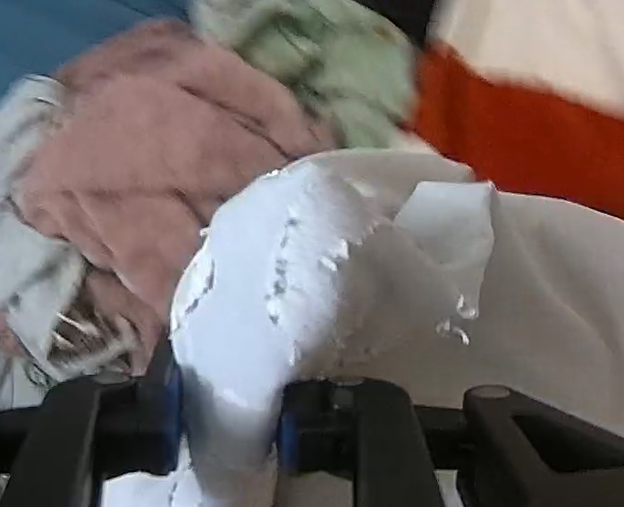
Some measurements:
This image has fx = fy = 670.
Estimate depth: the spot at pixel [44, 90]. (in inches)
Approximately 45.9 inches.
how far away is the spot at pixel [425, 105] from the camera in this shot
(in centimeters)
54.0 centimeters or so.
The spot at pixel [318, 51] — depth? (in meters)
Its depth is about 1.159 meters.
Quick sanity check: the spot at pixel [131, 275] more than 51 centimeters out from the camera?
yep
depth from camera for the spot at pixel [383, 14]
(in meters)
The depth is 1.029 meters.
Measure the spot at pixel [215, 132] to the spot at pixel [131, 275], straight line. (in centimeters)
About 26.9 centimeters, straight-line.
